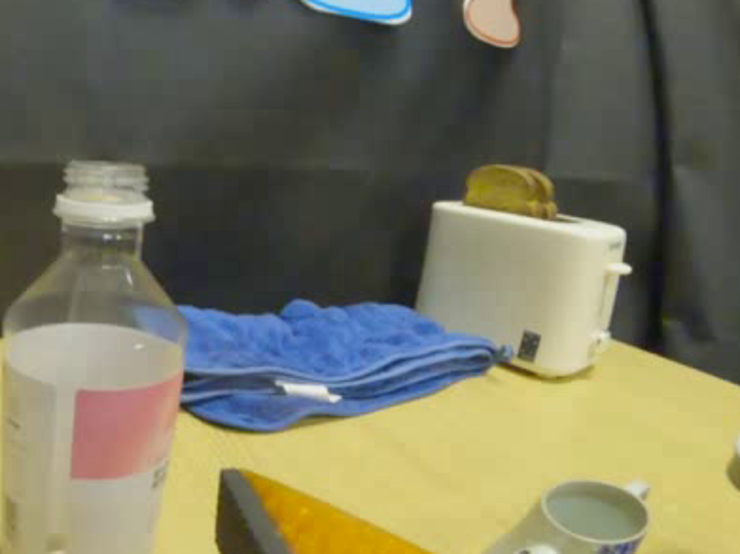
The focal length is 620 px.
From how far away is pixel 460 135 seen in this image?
2.685 feet

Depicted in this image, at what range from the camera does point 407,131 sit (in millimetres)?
753

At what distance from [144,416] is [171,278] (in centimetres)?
44.3

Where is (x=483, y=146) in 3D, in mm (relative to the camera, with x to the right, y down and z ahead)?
(176, -198, 854)

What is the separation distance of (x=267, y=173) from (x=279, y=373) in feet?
0.869

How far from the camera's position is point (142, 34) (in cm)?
51.5

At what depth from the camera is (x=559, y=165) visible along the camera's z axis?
39.22 inches

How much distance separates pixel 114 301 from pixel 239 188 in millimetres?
470

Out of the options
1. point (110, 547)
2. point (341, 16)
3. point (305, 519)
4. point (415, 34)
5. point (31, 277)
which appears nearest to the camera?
point (305, 519)

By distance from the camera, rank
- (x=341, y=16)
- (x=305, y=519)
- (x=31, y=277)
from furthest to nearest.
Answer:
(x=341, y=16) → (x=31, y=277) → (x=305, y=519)

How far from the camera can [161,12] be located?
1.712ft

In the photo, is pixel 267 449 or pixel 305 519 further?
pixel 267 449

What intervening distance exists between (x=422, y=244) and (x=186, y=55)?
1.357 ft

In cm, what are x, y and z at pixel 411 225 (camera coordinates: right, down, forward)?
(5.6, -7.2, 79.3)

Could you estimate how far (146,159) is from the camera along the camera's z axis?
0.547m

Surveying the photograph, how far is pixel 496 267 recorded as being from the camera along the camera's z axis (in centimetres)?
70.9

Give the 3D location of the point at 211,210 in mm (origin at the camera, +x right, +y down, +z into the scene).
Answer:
(-163, -78, 604)

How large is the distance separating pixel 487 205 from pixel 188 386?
0.458m

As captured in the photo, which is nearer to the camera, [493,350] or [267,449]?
[267,449]

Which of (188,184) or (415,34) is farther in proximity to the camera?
(415,34)

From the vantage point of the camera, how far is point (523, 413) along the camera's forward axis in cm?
56.9

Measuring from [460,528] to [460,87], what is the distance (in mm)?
638

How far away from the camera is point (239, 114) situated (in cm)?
59.9
